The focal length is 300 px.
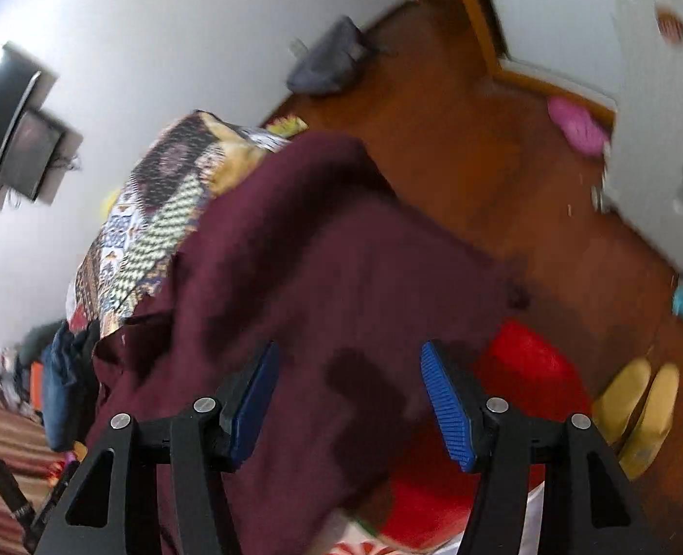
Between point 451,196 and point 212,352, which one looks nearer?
point 212,352

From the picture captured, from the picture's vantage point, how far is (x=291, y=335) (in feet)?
0.523

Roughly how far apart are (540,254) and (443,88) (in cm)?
74.2

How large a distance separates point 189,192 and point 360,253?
48.5 cm

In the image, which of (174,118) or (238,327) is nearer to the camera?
(238,327)

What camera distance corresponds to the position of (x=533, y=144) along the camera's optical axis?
0.674 meters

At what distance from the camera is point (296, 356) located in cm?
15.2

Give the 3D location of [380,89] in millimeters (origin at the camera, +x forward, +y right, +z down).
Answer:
(1101, 164, -812)

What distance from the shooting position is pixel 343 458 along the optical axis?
0.388 feet

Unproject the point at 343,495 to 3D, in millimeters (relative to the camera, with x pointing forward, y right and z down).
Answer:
(110, 1, 100)

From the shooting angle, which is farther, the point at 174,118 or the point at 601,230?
the point at 174,118

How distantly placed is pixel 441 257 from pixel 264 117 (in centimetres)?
160.8

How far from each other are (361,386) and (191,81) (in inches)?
61.27

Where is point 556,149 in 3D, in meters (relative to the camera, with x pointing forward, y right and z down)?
(0.629, 0.608, -0.361)

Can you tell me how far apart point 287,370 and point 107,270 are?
0.719 meters

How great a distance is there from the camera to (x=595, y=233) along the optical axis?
0.525m

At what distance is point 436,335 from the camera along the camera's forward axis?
134 millimetres

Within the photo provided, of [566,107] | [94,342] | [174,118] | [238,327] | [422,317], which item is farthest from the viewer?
[174,118]

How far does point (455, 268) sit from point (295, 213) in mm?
104

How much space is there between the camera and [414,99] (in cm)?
97.9

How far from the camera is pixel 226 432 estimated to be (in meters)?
0.065

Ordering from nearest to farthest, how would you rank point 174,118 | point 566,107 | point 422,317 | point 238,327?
point 422,317
point 238,327
point 566,107
point 174,118

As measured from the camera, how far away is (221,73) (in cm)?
113.8
